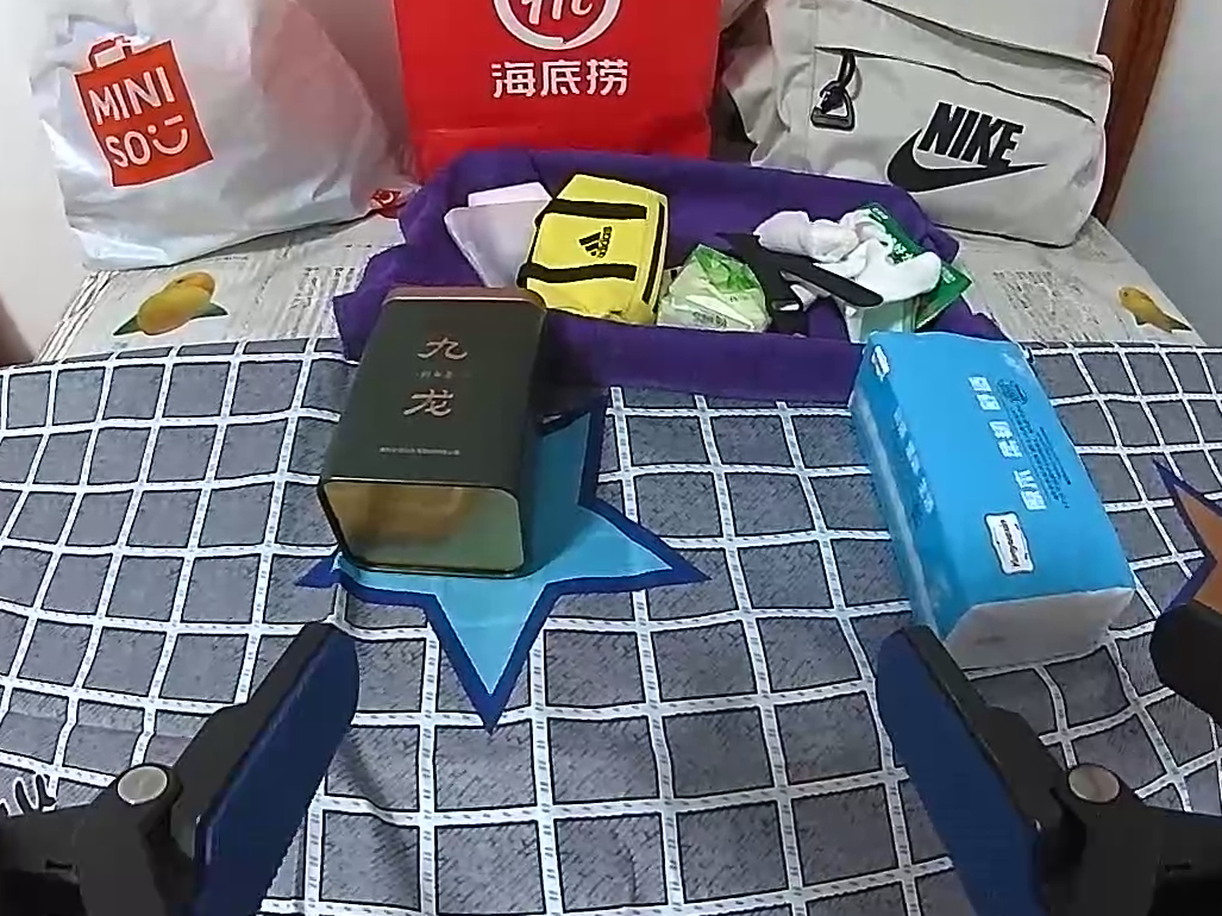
<question>Would tapping the grey Nike bag near (844, 83) from the right move it closer to the middle of the image?</question>
<answer>Yes.</answer>
<question>Panning which way, right or left, would be a mistake if you want the grey Nike bag near (844, 83) centred in the shot?</question>
<answer>Left.</answer>
